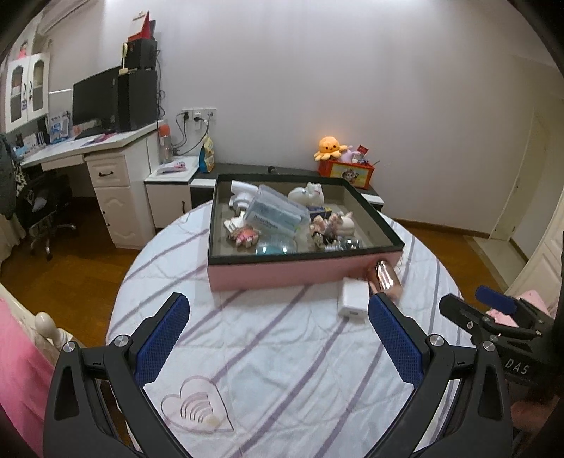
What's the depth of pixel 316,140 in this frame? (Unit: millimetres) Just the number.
1377

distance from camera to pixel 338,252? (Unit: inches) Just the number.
10.4

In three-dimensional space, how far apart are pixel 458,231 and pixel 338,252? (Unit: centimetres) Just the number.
262.4

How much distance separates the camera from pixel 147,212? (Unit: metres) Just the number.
1.188

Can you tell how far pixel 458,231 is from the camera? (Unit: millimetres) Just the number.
1891

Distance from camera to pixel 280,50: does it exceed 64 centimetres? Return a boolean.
True

